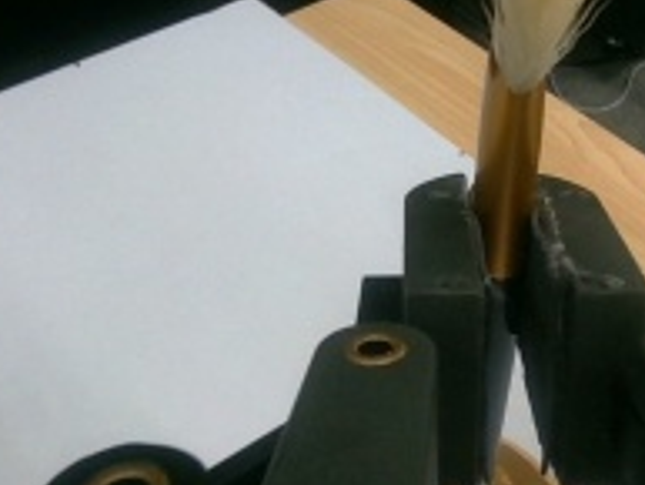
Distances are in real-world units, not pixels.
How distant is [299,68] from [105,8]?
25.8 centimetres

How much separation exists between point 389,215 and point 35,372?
173 mm

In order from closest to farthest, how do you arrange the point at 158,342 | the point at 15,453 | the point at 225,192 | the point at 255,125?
the point at 15,453 → the point at 158,342 → the point at 225,192 → the point at 255,125

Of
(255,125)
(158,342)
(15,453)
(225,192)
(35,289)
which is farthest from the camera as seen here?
(255,125)

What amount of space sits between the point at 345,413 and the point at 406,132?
35.8 cm

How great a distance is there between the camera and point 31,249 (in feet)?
1.214

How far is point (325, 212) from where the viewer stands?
0.375 metres

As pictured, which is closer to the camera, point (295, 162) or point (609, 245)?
point (609, 245)

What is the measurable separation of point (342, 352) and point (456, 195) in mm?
39

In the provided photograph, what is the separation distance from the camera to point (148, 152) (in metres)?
0.411

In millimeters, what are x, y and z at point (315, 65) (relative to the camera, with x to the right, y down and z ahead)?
(-2, -109, 456)

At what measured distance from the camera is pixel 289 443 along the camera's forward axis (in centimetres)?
6.3

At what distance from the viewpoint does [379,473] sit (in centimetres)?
5.8

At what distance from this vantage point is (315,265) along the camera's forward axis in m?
0.352

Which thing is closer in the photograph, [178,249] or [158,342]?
[158,342]

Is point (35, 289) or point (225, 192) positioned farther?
point (225, 192)

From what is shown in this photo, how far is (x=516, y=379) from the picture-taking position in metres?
0.304

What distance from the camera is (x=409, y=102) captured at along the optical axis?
1.513 feet

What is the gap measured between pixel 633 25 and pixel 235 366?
1.490m

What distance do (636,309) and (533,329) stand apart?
0.018 m

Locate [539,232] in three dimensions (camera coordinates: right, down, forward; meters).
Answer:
(0.029, -0.001, 0.093)

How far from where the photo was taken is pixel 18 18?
0.589 m

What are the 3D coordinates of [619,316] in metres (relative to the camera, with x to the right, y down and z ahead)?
(0.032, 0.008, 0.075)
